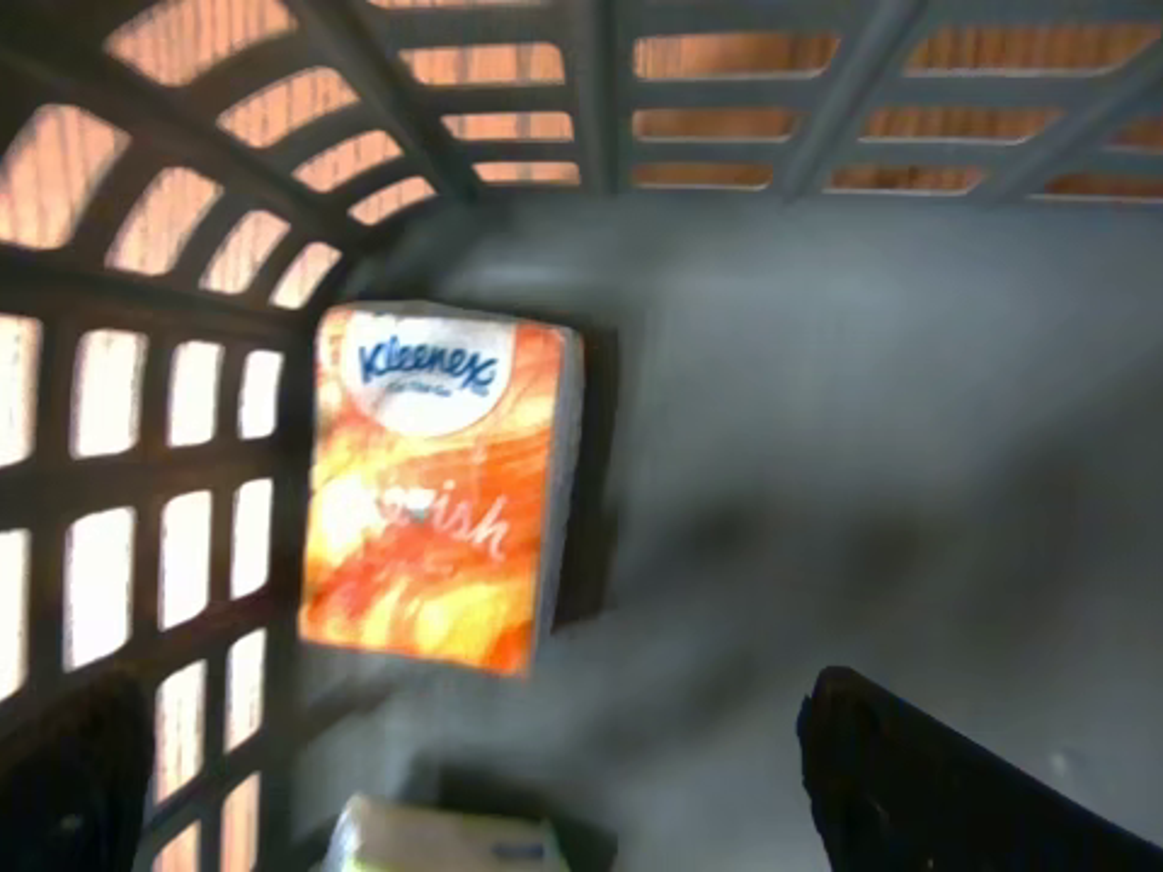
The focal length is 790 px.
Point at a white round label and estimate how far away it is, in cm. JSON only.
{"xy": [422, 364], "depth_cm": 16.0}
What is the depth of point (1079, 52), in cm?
9.9
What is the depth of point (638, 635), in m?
0.183
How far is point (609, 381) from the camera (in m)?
0.180
